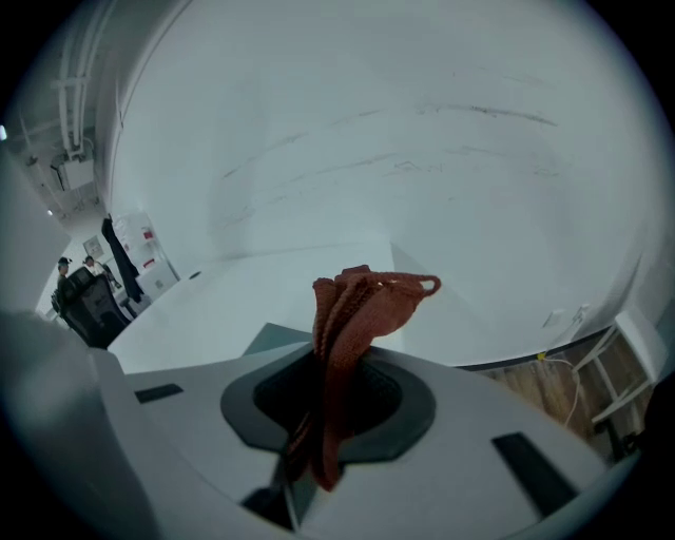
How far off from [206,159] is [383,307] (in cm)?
74.5

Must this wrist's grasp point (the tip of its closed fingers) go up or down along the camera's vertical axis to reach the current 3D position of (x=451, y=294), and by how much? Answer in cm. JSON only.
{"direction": "down", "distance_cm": 4.2}

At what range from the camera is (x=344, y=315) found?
3.48 inches

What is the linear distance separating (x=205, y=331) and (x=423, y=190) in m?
0.572

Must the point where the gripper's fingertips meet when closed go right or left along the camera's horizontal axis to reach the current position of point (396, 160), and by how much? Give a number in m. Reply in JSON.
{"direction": "right", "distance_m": 0.141}

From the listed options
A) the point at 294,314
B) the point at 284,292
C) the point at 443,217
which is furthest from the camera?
the point at 443,217

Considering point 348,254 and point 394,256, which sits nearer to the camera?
point 348,254

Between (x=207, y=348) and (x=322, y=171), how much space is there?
461mm

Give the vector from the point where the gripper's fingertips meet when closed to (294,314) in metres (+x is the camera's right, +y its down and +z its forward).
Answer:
(-0.064, 0.029, 0.148)

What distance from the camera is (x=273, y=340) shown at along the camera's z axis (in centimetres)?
20.5

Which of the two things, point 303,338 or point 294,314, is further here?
point 294,314

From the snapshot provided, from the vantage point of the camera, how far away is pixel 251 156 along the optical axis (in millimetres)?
393

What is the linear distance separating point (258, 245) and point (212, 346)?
1.330 feet

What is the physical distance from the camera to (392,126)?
10.95 inches

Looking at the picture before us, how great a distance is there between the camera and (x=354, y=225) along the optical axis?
42.6 cm

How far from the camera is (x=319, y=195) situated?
0.410 m

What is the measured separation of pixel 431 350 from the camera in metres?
0.589

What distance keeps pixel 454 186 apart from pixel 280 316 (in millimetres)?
465

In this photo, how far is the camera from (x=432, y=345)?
1.881ft

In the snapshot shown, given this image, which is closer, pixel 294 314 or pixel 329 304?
pixel 329 304

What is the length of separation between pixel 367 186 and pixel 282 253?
338mm

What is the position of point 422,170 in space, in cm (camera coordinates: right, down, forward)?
(19.5, -21.9, 31.1)

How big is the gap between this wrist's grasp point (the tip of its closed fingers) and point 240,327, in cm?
22.8

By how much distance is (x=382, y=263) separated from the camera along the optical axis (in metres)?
0.332

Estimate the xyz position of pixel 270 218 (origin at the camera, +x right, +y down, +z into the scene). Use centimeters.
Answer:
(-21.8, -15.2, 48.6)

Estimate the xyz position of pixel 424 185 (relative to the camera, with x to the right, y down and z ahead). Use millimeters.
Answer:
(205, -189, 326)

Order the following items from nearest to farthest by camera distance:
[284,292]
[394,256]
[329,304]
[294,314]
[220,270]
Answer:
[329,304] < [294,314] < [284,292] < [394,256] < [220,270]
